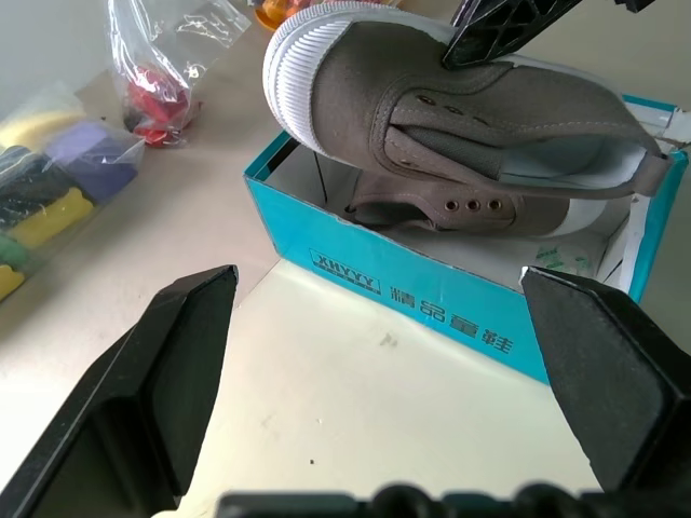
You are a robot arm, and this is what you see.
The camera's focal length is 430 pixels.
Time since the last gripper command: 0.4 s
Range to the spot at column 637, row 217 in inches? Roughly is fine. Say it as you would aloud.
Eight inches.
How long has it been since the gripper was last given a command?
0.4 s
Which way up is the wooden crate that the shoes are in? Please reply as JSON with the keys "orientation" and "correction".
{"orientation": "open side up", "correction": "The shoes are in a cardboard shoebox, not a wooden crate."}
how far away is the spot at column 149, row 216 from the camera in this shot
[inches] Roughly is fine. Say it as you would aloud.
Fifteen inches.
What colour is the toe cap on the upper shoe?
White
Give the depth of the open blue shoebox located at column 431, row 307 relative to the camera. [inches] Roughly is fine. Say it as you would aloud.
Ten inches.
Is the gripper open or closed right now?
Open
Which one is closer up, the spot at column 526, row 180 or the spot at column 382, row 300?
The spot at column 526, row 180.
